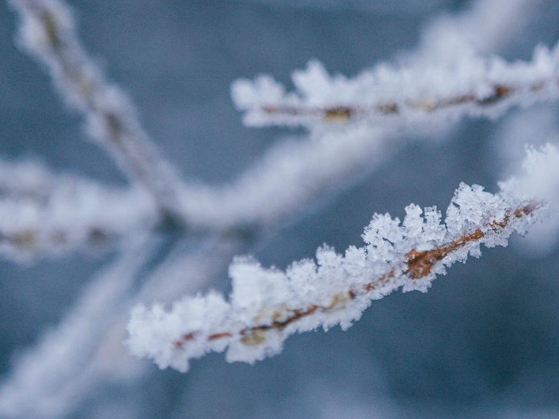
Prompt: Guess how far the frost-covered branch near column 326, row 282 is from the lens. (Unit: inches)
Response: 3.3 inches

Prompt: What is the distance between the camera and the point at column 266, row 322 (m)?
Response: 0.084 metres

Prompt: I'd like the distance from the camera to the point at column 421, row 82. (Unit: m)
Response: 0.103 metres

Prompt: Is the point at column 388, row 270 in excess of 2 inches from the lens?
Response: yes

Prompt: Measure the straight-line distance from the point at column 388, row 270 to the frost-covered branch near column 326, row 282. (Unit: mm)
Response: 9 millimetres

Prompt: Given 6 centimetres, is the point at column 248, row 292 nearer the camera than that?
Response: no

